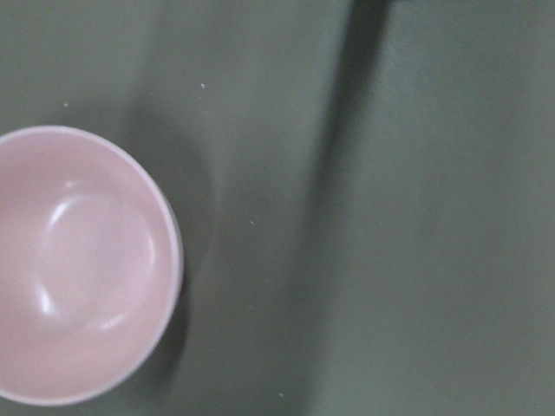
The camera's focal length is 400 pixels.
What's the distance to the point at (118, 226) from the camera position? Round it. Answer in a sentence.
The point at (118, 226) is at a depth of 25 cm.
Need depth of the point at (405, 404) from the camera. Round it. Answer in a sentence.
The z-distance from the camera to the point at (405, 404) is 23 cm.
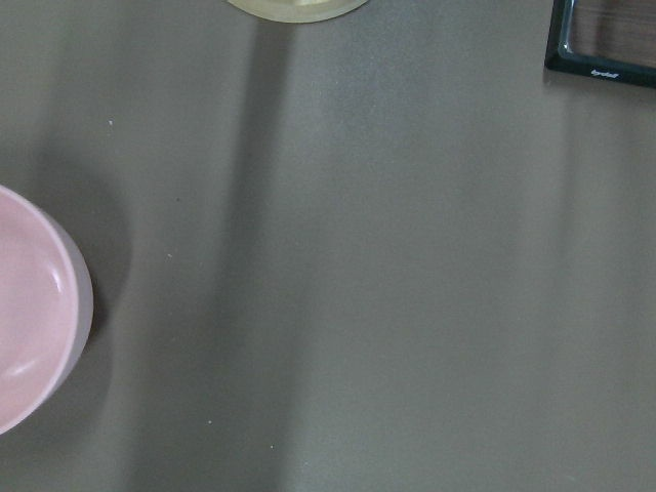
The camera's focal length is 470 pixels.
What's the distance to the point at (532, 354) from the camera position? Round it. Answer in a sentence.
The point at (532, 354) is at a depth of 29 cm.
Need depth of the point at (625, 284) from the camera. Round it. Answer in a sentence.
The z-distance from the camera to the point at (625, 284) is 29 cm.
